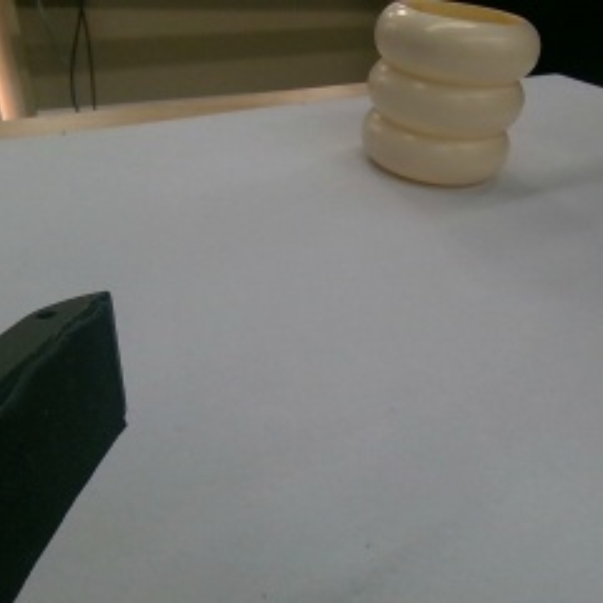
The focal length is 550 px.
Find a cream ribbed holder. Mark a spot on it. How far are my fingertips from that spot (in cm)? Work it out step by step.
Where the fingertips would meet: pixel (380, 311), depth: about 11.2 cm
Cream ribbed holder: pixel (458, 48), depth: about 31.1 cm
Forward = object depth - fingertip depth = 31.1 - 11.2 = 19.9 cm
Right of the fingertips: about 6.3 cm
Down from the fingertips: about -14.7 cm
Distance = sqrt(forward^2 + right^2 + down^2) = sqrt(19.9^2 + 6.3^2 + (-14.7)^2) = 25.5 cm
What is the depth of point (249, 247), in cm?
28.1
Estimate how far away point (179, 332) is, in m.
0.221
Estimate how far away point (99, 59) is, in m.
1.399
